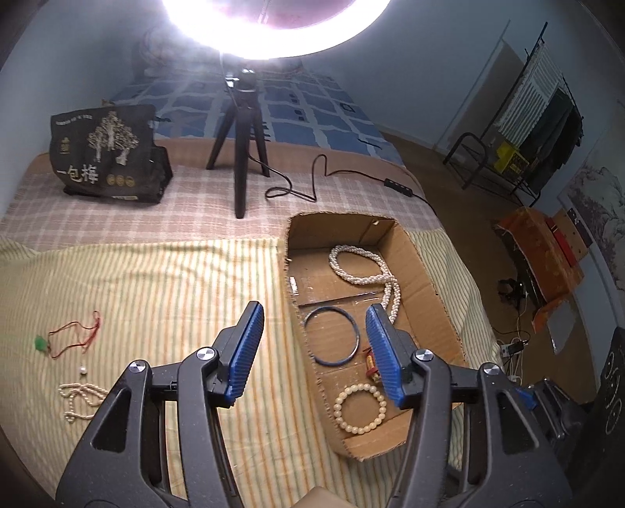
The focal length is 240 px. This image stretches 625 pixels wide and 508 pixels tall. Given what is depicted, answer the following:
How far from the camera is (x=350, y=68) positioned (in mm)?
1261

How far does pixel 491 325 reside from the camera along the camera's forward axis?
810 mm

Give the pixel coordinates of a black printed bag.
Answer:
[106, 156]

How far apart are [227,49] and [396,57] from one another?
1.619 metres

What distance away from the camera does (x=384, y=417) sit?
0.682 ft

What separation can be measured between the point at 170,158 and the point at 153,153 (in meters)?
0.133

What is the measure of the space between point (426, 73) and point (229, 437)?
2057mm

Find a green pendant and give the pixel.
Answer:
[41, 344]

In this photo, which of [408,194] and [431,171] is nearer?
[408,194]

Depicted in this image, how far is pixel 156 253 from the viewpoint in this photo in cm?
25.6

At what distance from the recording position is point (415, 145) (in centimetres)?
178.4

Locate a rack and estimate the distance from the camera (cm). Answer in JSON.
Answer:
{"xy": [479, 141], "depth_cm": 135.6}

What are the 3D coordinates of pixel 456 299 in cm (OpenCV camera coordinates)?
(24.7, 9.0, 35.5)

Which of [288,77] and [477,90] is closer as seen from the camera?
[288,77]

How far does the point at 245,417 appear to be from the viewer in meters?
0.184

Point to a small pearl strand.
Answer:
[80, 399]

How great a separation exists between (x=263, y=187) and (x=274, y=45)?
232 millimetres

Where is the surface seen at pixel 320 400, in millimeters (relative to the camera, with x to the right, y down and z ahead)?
(6, 133, 178)

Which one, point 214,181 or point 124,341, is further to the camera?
point 214,181

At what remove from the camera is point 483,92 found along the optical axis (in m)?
1.362

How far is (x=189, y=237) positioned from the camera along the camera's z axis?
11.24 inches

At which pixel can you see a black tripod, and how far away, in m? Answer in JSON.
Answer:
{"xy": [242, 156], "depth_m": 0.299}
